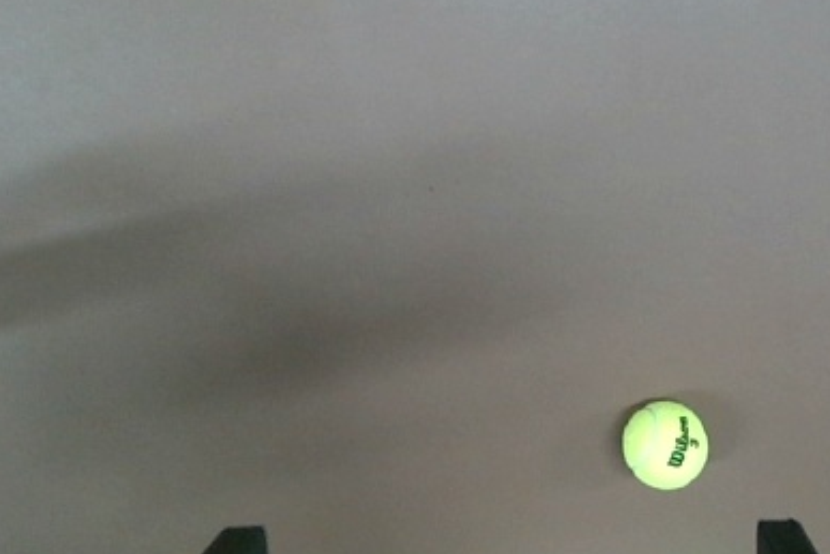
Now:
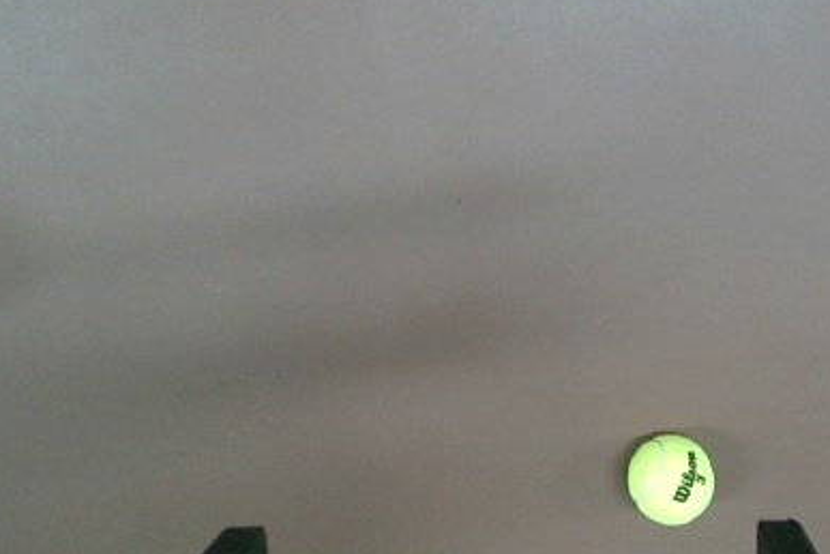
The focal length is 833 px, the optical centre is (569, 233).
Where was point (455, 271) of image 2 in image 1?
[434, 259]
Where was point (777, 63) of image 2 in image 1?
[737, 24]
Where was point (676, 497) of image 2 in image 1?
[671, 462]
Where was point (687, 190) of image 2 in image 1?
[657, 158]
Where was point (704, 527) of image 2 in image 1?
[701, 488]
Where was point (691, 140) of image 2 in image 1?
[658, 109]
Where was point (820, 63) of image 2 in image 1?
[780, 21]
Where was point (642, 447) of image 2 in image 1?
[634, 416]
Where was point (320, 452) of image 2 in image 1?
[317, 447]
